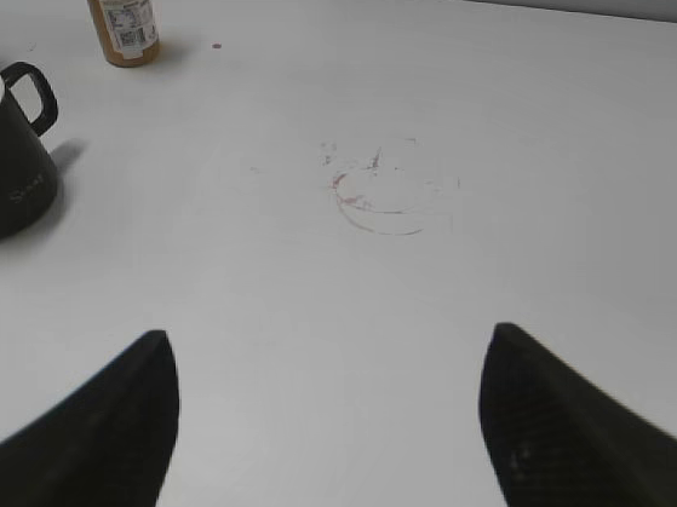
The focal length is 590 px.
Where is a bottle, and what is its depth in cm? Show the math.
Location: (120, 6)
Opposite edges: (96, 28), (153, 15)
Apparent size = √((153 - 96)² + (28 - 15)²) = 58 px
Actual size ≈ 4.8 cm
Depth = focal length · actual size / apparent size = 590 · 4.8 / 58 = 48.8 cm
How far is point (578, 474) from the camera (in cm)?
8.3
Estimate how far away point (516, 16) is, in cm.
60.3
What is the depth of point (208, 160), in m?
0.461
